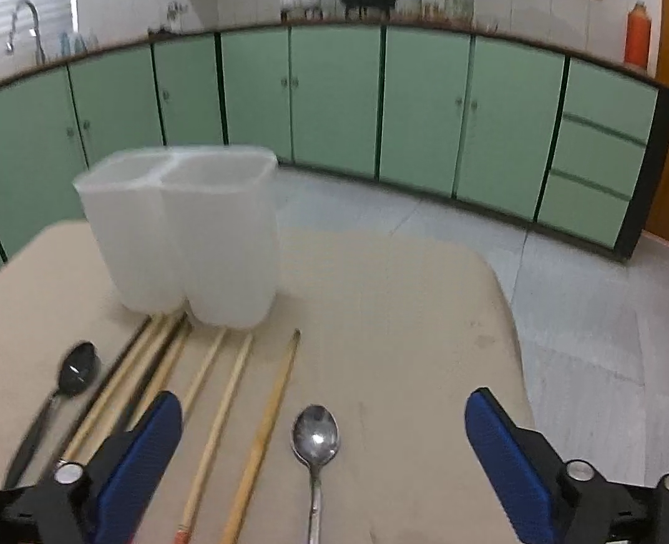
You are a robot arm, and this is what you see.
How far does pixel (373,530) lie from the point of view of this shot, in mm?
165 mm.
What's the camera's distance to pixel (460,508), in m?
0.173 m.
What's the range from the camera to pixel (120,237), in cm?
24.6 cm.
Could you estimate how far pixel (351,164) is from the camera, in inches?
68.9 in.
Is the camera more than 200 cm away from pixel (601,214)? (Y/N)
N.
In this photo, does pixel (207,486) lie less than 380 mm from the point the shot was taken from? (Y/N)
Y.
